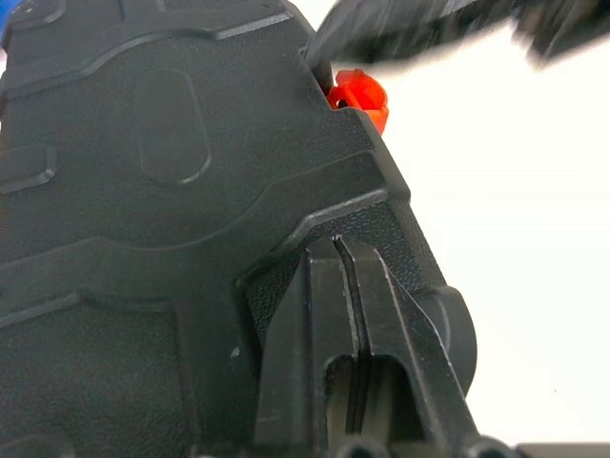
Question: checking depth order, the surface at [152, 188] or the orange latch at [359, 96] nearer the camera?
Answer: the surface at [152, 188]

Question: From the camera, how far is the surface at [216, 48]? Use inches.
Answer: 6.2 in

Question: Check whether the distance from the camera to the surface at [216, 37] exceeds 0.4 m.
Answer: no

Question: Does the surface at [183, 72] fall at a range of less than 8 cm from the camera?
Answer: no

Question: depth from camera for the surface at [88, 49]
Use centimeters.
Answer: 16.8 cm

